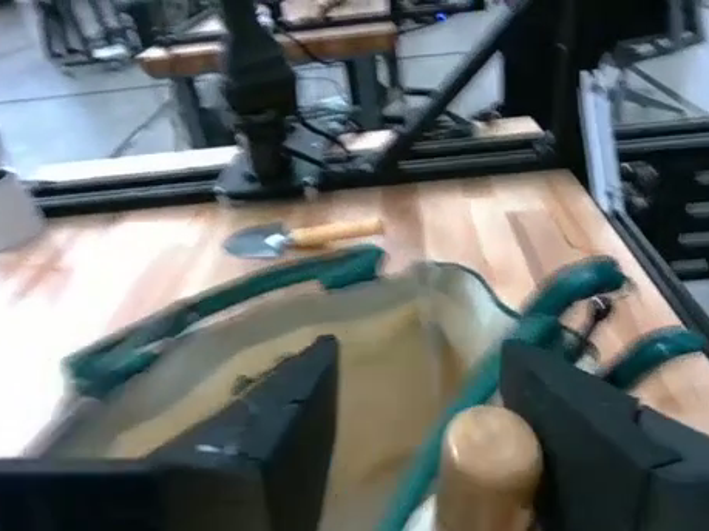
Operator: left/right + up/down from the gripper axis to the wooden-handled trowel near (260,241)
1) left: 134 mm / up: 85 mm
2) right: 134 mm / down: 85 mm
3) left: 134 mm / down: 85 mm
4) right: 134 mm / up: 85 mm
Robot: 3
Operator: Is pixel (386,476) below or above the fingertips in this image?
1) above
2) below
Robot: 2
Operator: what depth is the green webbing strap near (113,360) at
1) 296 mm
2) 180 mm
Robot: 2
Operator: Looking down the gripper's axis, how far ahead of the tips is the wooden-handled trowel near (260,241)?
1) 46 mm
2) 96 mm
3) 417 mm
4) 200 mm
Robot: 3
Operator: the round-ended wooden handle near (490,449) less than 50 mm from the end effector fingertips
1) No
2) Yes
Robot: 2
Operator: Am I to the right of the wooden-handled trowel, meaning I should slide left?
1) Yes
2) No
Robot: 1
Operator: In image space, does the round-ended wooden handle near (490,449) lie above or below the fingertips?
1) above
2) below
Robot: 2
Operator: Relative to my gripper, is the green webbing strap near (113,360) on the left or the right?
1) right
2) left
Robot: 2
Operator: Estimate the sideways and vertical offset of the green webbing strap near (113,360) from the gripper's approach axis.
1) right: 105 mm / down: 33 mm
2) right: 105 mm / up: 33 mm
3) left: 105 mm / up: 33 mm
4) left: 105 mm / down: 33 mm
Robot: 4
